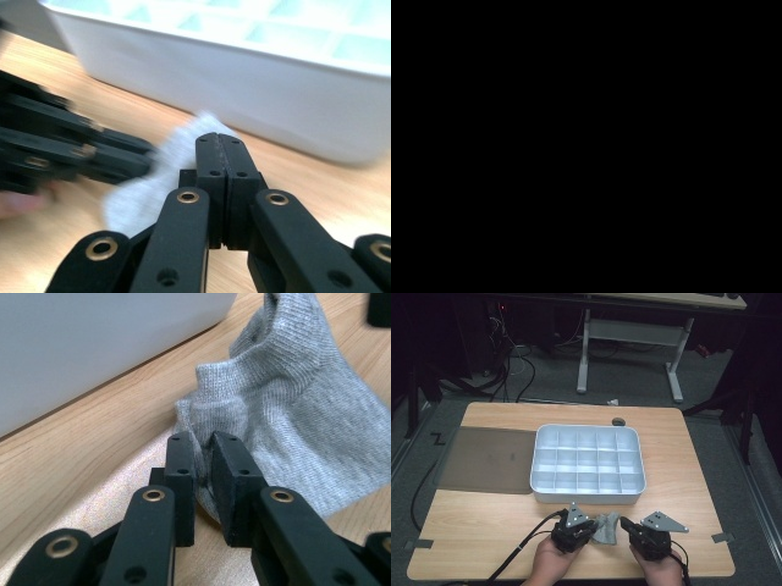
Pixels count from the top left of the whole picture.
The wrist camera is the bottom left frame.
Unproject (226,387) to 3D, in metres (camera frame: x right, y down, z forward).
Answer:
(0.011, -0.018, 0.094)

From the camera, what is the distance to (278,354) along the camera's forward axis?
0.090 meters

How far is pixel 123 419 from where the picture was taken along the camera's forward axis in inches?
5.10

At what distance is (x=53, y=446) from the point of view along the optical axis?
0.369 ft

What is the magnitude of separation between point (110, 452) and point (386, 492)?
0.139m

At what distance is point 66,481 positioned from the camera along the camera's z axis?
10.5cm

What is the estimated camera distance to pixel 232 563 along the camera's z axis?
0.335 ft

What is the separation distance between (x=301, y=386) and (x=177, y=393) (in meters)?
0.072

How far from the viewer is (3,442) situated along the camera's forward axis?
0.354 feet

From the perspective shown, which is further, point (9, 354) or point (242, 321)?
point (242, 321)

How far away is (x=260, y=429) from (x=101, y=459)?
69 mm

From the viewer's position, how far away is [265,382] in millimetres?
95

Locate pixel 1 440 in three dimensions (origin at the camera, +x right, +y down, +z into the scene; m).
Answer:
(-0.084, 0.000, 0.108)

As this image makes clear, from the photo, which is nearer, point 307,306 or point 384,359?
point 307,306

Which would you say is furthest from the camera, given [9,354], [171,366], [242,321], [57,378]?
[242,321]

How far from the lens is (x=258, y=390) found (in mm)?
96

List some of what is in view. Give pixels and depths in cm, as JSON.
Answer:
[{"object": "sock", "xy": [295, 426], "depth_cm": 9.4}]

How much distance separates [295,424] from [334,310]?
8.40 inches
